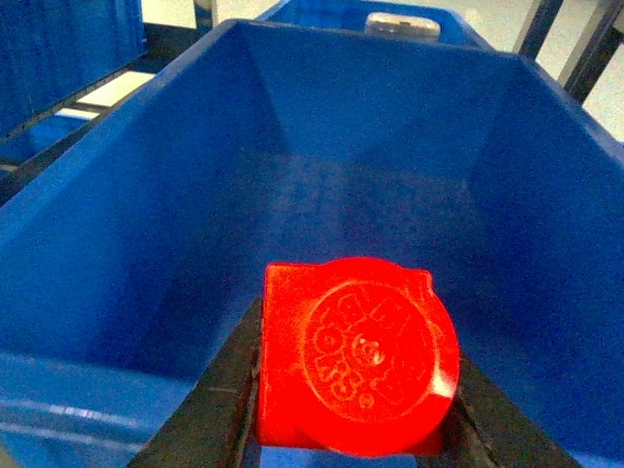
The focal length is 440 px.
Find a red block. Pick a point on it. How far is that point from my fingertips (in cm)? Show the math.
Where the fingertips would meet: pixel (334, 312), depth ≈ 10.1 cm
Red block: pixel (357, 353), depth ≈ 7.1 cm
Forward = object depth - fingertip depth = 7.1 - 10.1 = -3.0 cm
Right of the fingertips ≈ 0.1 cm
Down from the fingertips ≈ 0.0 cm
Total distance = sqrt(forward^2 + right^2 + down^2) = sqrt((-3.0)^2 + 0.1^2 + 0.0^2) = 3.0 cm
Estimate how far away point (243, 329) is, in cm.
7.8
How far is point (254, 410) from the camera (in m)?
0.073
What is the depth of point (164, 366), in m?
0.330
